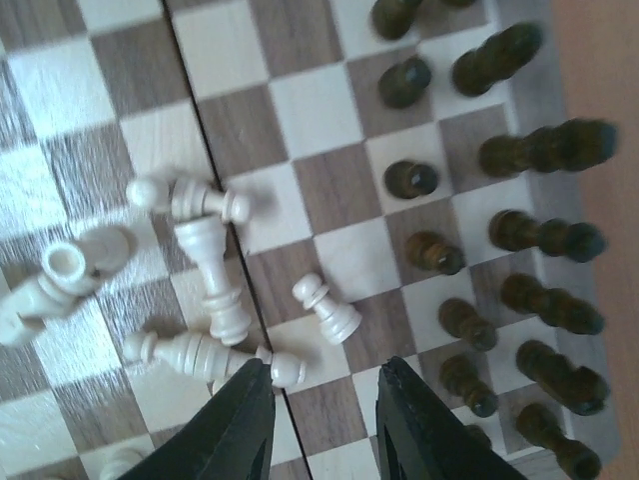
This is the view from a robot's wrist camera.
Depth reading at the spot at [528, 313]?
~15.9 cm
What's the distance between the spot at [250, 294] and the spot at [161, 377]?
~5.0 cm
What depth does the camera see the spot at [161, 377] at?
~15.8 cm
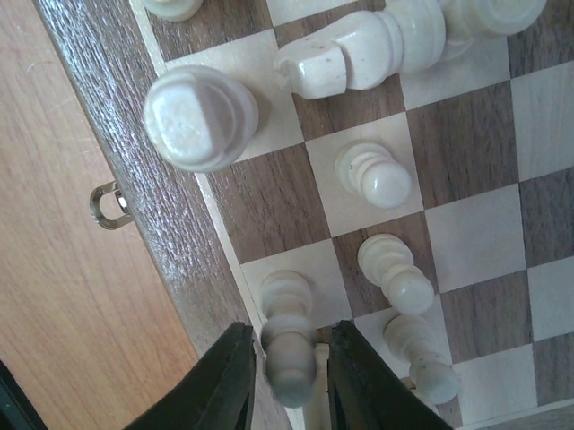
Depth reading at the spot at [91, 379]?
~14.9 cm
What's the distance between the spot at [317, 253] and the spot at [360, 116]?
~4.3 cm
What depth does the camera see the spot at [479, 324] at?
~12.1 cm
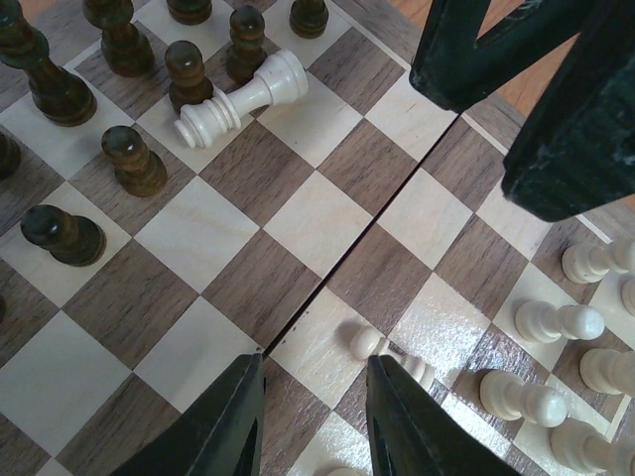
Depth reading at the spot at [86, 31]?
~14.2 cm
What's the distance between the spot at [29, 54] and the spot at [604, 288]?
~21.5 cm
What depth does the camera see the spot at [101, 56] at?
~14.1 cm
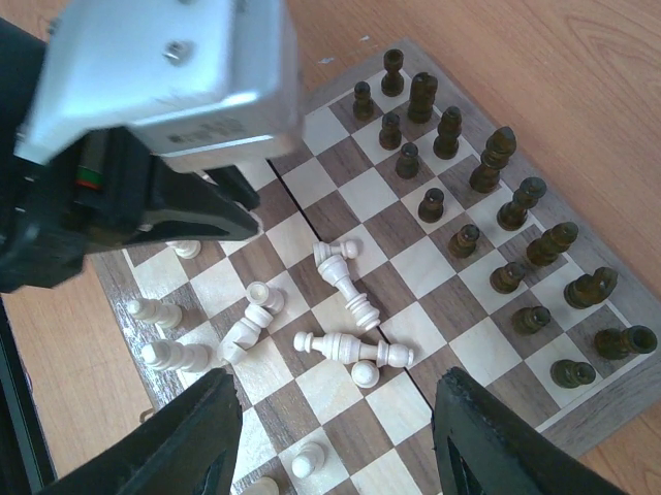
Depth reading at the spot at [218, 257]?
~27.2 cm
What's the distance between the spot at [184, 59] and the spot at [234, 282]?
~19.0 cm
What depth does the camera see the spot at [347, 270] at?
~24.6 cm
